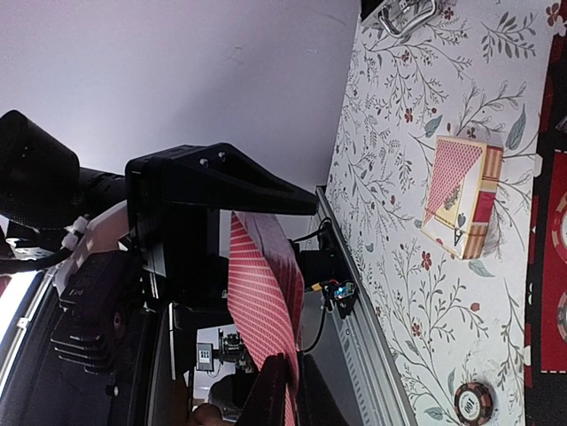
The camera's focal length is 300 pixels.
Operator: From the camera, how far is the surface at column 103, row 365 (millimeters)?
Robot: 89mm.
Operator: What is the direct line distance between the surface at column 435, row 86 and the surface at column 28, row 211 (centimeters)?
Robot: 35.6cm.
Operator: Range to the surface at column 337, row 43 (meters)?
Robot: 0.525m.
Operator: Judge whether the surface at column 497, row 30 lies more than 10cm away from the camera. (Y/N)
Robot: Y.
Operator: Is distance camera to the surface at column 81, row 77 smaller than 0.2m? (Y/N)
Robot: N.
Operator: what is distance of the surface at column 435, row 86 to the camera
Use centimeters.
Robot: 26.2cm.
